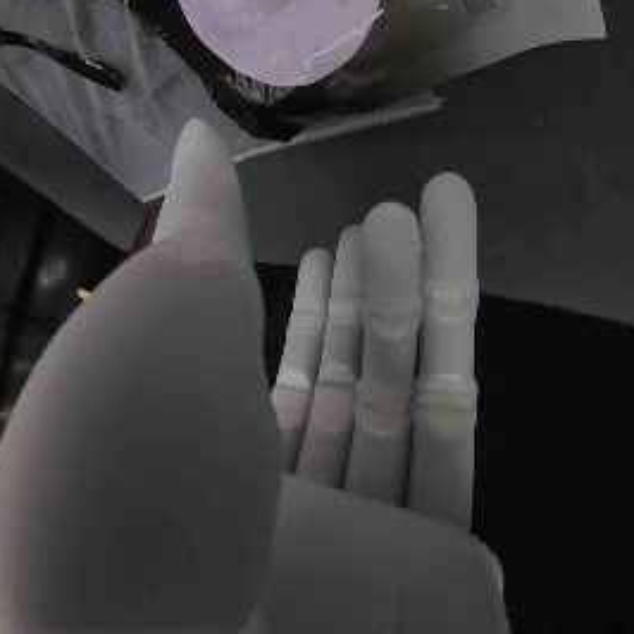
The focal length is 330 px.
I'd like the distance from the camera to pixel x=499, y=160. Somewhere near 5.4 inches.
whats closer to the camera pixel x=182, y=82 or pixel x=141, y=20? Looks like pixel x=141, y=20.
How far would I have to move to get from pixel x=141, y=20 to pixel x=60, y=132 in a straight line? It's about 8.4 inches.
